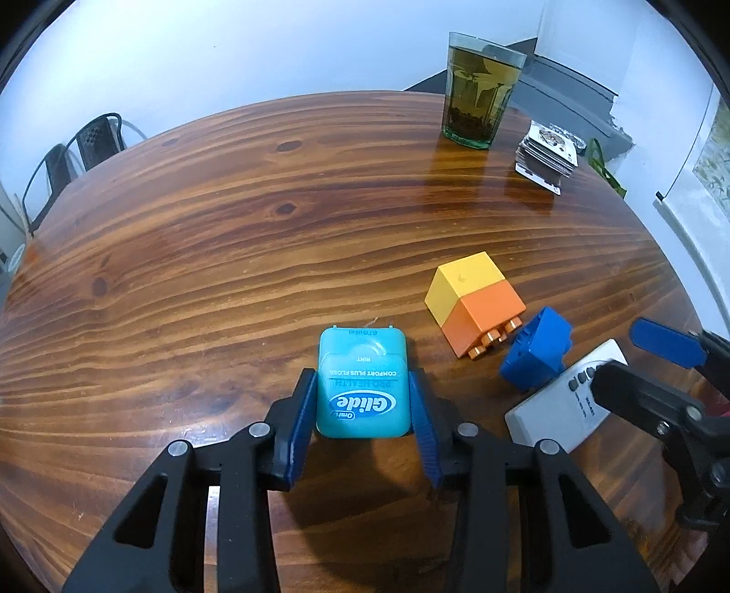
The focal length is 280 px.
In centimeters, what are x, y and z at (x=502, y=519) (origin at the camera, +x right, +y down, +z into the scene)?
(3.1, 4.7, 4.2)

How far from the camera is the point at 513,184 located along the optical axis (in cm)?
23.3

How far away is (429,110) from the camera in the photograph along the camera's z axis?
1.091 feet

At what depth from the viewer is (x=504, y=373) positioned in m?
0.129

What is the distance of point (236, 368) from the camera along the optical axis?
131mm

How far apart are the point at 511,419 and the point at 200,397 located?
6.07 inches

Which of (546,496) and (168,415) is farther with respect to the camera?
(168,415)

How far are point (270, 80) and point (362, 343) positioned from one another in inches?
65.52

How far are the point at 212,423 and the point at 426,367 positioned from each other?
0.362 feet

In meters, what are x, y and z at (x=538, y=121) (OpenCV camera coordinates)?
(0.866, -0.892, 0.926)

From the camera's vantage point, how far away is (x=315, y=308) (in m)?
0.151

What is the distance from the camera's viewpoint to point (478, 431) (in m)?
0.075

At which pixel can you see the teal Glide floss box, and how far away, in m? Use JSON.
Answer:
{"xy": [363, 386], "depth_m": 0.110}

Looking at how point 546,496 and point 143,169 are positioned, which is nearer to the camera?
point 546,496

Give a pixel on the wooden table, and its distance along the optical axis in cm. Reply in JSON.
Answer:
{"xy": [228, 256], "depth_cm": 17.0}

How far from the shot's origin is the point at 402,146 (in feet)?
0.839

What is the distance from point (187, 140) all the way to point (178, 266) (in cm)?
25.8

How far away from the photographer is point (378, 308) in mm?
152
